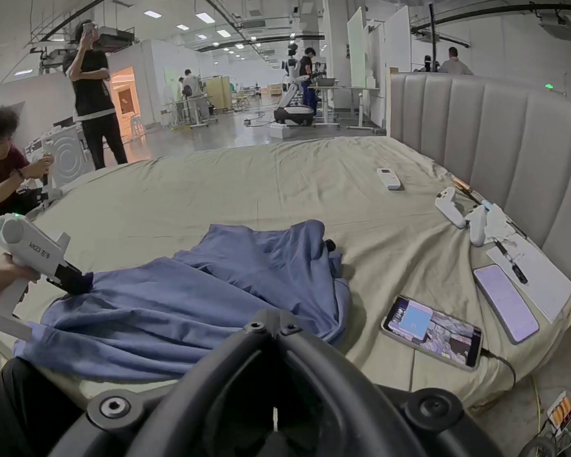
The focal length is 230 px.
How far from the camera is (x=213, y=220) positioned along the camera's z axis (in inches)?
20.94

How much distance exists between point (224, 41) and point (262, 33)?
49.70 inches

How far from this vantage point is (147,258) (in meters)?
0.42

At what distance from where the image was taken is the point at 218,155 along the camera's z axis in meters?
1.00

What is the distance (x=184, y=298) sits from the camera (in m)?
0.32

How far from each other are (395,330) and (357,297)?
0.253 ft

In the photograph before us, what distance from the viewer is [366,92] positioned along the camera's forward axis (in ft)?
12.10

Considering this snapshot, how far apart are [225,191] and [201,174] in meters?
0.22

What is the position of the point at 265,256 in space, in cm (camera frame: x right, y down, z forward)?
(-3.5, 4.8, 39.9)

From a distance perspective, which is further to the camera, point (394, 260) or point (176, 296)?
point (394, 260)

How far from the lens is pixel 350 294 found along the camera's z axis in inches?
13.25

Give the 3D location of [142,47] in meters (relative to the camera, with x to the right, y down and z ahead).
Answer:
(-4.323, -5.447, 4.627)

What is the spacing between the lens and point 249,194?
2.081ft

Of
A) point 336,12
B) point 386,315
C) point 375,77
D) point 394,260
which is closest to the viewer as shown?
point 386,315

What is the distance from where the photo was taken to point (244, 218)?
53.1cm

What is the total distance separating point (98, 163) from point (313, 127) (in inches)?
129.66

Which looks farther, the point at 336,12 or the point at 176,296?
the point at 336,12

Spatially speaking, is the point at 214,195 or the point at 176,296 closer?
the point at 176,296

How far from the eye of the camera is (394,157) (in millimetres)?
827

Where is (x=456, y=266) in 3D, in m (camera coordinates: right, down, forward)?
(0.314, 0.075, 0.351)

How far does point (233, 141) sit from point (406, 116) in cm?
304.2

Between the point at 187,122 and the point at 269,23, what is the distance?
4267 millimetres

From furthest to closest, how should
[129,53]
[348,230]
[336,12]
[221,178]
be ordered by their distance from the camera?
[129,53]
[336,12]
[221,178]
[348,230]
